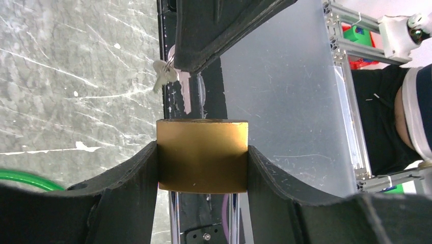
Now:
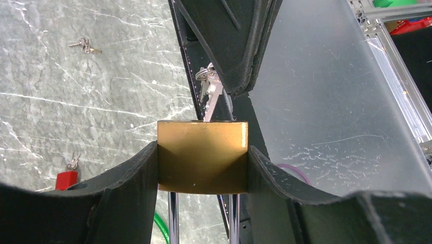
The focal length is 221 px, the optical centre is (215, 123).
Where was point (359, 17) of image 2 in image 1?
[332, 43]
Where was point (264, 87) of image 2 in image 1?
[240, 86]
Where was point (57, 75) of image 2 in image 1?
out of view
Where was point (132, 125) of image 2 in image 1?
[76, 94]
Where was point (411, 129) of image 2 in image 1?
[351, 156]
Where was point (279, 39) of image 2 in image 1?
[264, 40]
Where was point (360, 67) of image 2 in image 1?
[325, 90]
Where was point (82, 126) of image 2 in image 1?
out of view
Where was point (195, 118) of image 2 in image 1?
[161, 103]
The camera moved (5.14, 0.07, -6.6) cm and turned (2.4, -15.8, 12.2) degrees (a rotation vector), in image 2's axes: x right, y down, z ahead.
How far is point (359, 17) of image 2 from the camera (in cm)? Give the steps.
In image 1: (332, 43)
Lens distortion: small
Corrected for the turn = (332, 43) rotated by (-2.4, 15.8, -12.2) degrees = (397, 4)
Disparity in x = 397 - 359 = 38 px
Pixels from centre = 397 - 215 = 182 px
Depth = (focal length * move right - pixels from centre * move ahead) / disparity = (221 * 5.14 - 182 * (-6.6)) / 38 = (1135.94 - (-1201.2)) / 38 = 2337.14 / 38 = 61.5 cm
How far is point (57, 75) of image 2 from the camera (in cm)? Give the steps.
In image 1: out of view, so can't triangulate
Depth ≈ 45.5 cm
